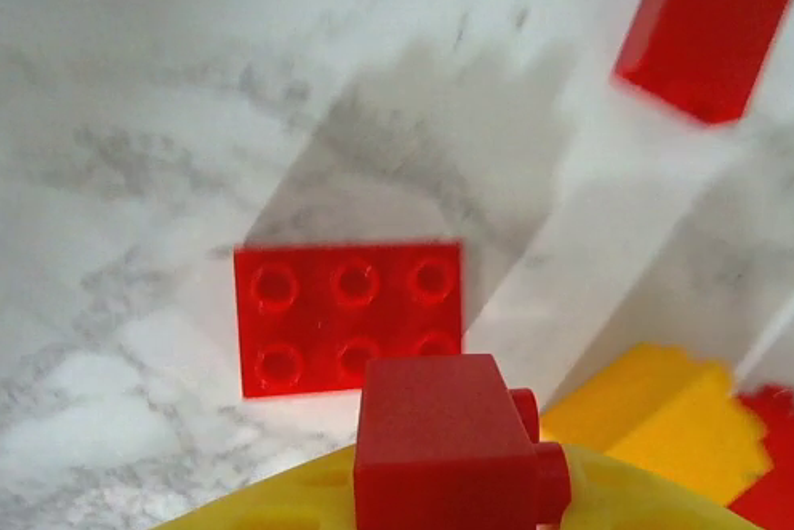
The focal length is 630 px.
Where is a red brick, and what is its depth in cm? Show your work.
Pixel: (444, 452)
Endpoints: (356, 513), (561, 513)
Apparent span = 561 - 356 = 205 px
Real span ≈ 2.3 cm
Depth = focal length * real span / apparent span = 630 * 2.3 / 205 = 7.1 cm
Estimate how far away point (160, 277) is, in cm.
14.0
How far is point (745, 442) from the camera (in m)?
0.146
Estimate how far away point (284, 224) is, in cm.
14.5
